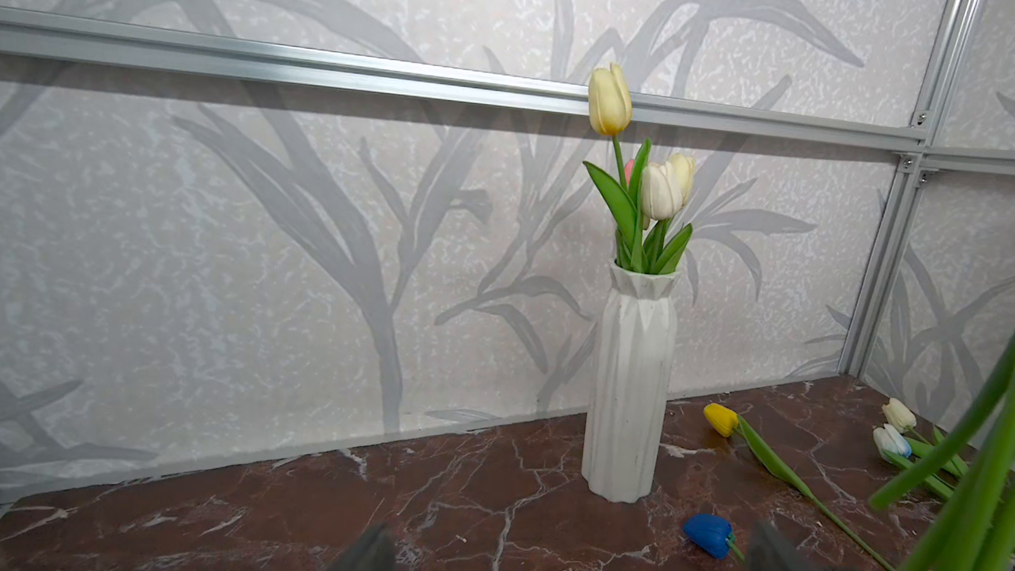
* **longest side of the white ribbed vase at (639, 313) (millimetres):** 236
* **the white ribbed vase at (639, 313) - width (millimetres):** 74
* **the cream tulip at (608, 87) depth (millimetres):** 330
